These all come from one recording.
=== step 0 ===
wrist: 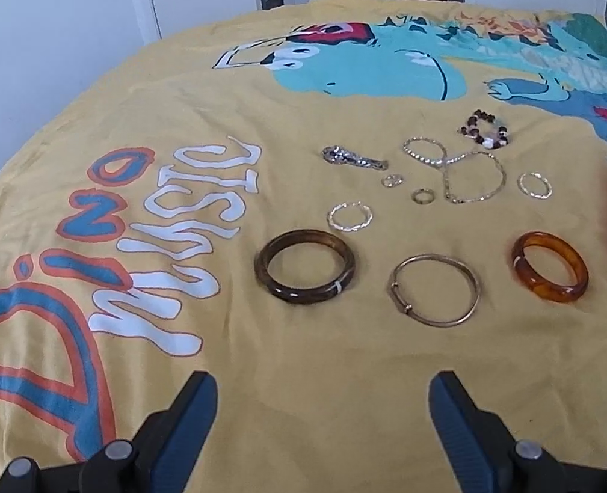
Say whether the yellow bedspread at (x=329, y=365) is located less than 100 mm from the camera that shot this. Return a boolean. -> False
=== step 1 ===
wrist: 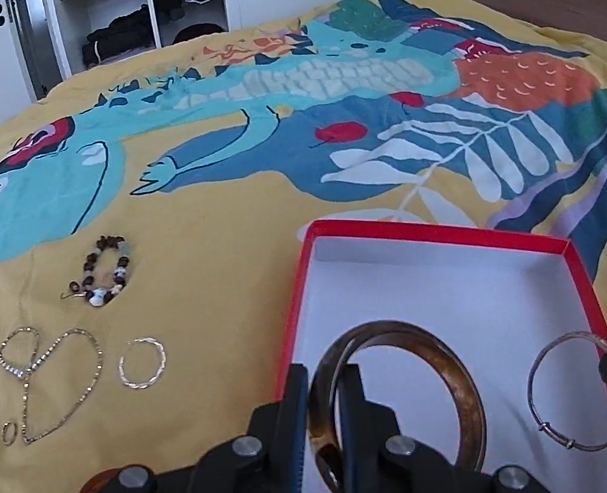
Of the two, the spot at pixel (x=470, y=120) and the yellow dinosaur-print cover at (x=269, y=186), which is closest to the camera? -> Comparing the spot at pixel (x=470, y=120) and the yellow dinosaur-print cover at (x=269, y=186), the smaller distance from the camera belongs to the yellow dinosaur-print cover at (x=269, y=186).
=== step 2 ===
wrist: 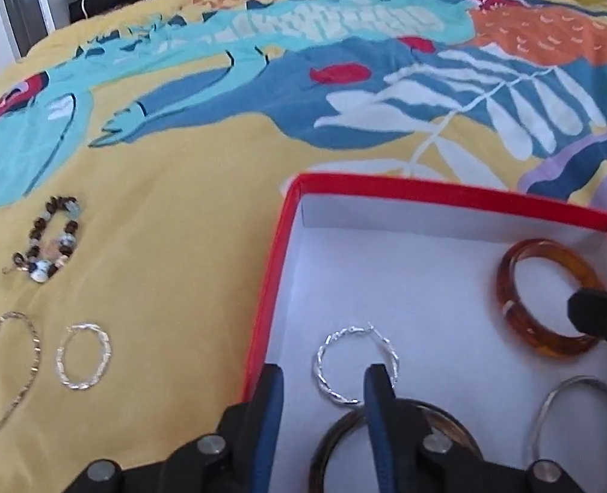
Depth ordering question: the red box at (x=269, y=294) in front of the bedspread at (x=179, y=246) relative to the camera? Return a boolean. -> True
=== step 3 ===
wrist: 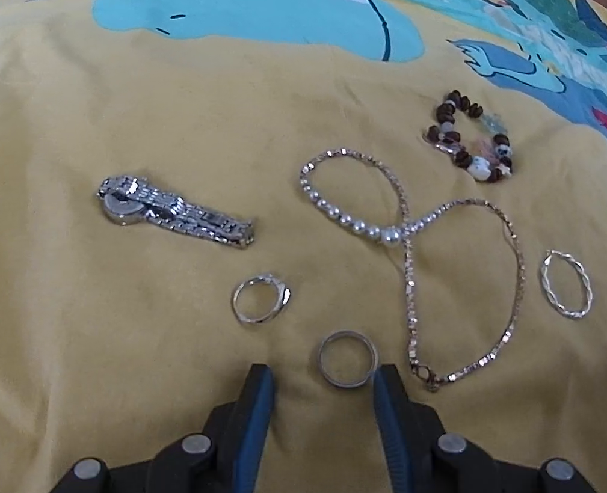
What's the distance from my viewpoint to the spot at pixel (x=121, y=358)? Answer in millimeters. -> Seen from the camera, the spot at pixel (x=121, y=358) lies at a depth of 107 mm.
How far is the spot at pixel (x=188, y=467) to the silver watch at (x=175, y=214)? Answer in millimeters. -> The distance separating the spot at pixel (x=188, y=467) and the silver watch at (x=175, y=214) is roughly 100 mm.
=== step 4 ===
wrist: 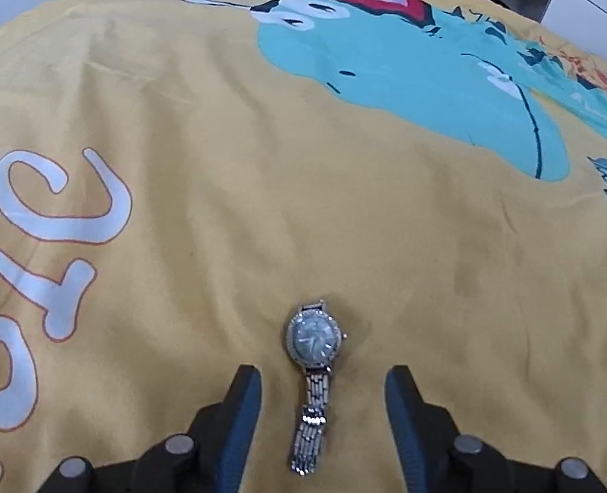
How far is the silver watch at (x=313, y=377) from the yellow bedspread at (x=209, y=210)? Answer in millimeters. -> A straight line from the silver watch at (x=313, y=377) to the yellow bedspread at (x=209, y=210) would be 91 mm long.
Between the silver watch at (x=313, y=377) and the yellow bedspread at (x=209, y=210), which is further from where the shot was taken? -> Of the yellow bedspread at (x=209, y=210) and the silver watch at (x=313, y=377), the more remote from the camera is the yellow bedspread.
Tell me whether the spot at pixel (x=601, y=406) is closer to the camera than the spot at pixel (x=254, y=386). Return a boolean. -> False
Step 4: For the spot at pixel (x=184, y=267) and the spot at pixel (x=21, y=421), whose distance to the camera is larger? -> Of the spot at pixel (x=184, y=267) and the spot at pixel (x=21, y=421), the one farther from the camera is the spot at pixel (x=184, y=267).
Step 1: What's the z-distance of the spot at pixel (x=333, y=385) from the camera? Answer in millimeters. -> The image puts the spot at pixel (x=333, y=385) at a depth of 106 mm.
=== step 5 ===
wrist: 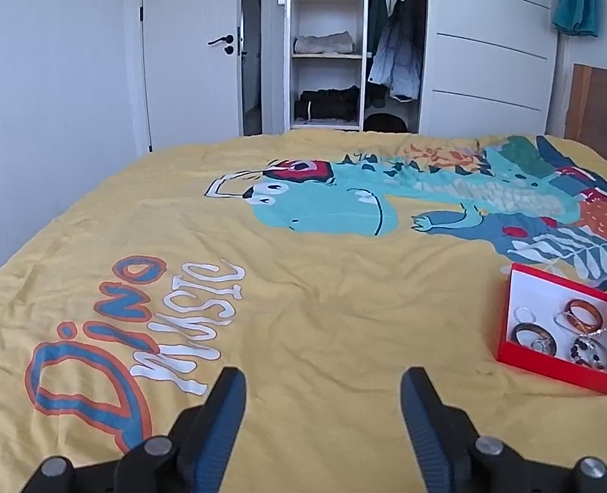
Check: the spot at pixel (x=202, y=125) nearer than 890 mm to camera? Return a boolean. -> False
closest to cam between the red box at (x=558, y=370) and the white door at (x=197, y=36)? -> Depth-wise, of the red box at (x=558, y=370) and the white door at (x=197, y=36), the nearer is the red box.
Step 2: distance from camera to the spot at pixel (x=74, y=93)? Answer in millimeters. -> The spot at pixel (x=74, y=93) lies at roughly 418 mm from the camera.
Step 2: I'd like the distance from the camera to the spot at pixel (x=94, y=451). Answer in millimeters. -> The range from the camera to the spot at pixel (x=94, y=451) is 139 mm.
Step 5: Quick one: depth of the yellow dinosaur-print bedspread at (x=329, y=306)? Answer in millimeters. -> Seen from the camera, the yellow dinosaur-print bedspread at (x=329, y=306) lies at a depth of 533 mm.
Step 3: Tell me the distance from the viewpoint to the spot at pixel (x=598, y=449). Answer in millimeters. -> The image puts the spot at pixel (x=598, y=449) at a depth of 108 mm.
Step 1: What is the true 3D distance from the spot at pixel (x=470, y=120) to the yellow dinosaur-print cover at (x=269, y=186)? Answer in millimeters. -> The distance of the spot at pixel (x=470, y=120) from the yellow dinosaur-print cover at (x=269, y=186) is about 298 mm.
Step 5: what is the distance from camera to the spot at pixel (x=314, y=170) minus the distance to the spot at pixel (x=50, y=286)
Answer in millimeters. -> The offset in depth of the spot at pixel (x=314, y=170) relative to the spot at pixel (x=50, y=286) is 470 mm.
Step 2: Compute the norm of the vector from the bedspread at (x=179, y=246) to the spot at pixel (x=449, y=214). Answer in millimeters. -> Going straight from the bedspread at (x=179, y=246) to the spot at pixel (x=449, y=214) covers 159 mm.
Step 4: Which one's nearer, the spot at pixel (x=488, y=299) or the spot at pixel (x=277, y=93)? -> Of the spot at pixel (x=488, y=299) and the spot at pixel (x=277, y=93), nearest the camera position is the spot at pixel (x=488, y=299).
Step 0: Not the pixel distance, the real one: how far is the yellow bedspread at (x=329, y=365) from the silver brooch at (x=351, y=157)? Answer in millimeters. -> Between the yellow bedspread at (x=329, y=365) and the silver brooch at (x=351, y=157), the distance is 244 mm.
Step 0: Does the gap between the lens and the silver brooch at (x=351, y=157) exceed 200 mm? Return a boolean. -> True
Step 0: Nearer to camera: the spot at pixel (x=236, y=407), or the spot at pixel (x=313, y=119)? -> Checking the spot at pixel (x=236, y=407) against the spot at pixel (x=313, y=119), the one with less depth is the spot at pixel (x=236, y=407).
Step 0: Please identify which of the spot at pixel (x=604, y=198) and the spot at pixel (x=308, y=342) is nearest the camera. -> From the camera's viewpoint, the closer of the spot at pixel (x=604, y=198) and the spot at pixel (x=308, y=342) is the spot at pixel (x=308, y=342).
